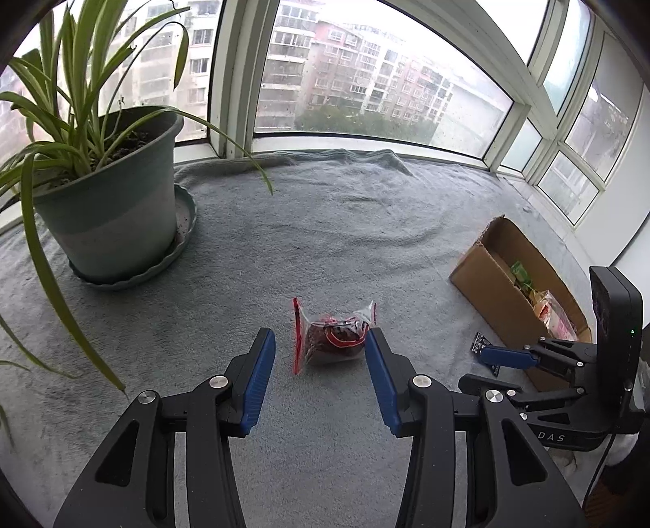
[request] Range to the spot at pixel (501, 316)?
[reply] 22.6 centimeters
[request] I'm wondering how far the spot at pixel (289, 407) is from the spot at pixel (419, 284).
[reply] 18.4 centimeters
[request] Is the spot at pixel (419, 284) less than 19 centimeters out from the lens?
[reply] no
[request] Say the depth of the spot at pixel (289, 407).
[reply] 15.0 centimeters
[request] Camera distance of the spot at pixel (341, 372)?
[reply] 17.6 centimeters
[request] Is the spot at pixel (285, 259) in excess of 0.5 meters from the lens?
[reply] no
